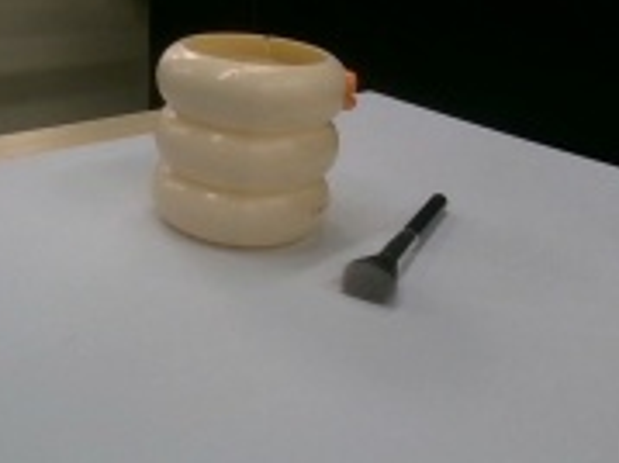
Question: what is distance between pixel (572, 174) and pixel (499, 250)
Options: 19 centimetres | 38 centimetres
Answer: 19 centimetres

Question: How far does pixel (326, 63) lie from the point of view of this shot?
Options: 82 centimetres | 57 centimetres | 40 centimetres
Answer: 40 centimetres

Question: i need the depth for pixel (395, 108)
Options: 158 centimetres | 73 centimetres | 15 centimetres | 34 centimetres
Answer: 73 centimetres

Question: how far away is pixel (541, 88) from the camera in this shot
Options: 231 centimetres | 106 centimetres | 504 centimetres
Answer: 106 centimetres

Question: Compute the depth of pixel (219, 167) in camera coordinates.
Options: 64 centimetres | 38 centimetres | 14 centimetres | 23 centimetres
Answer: 38 centimetres

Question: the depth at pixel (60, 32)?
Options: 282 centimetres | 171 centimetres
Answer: 171 centimetres

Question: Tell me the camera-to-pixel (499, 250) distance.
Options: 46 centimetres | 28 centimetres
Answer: 46 centimetres

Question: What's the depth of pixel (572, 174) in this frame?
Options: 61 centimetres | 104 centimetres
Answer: 61 centimetres

